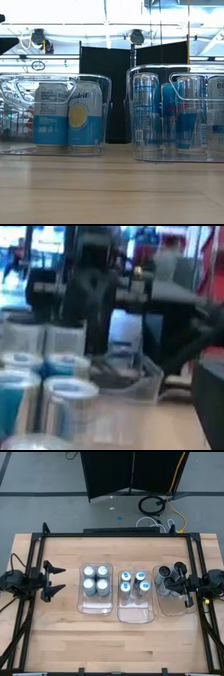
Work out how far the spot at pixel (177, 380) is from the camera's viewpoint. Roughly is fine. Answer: 87cm
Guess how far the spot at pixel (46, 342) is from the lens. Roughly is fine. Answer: 54cm
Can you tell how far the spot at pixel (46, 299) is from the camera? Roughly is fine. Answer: 60cm
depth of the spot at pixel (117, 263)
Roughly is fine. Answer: 63cm
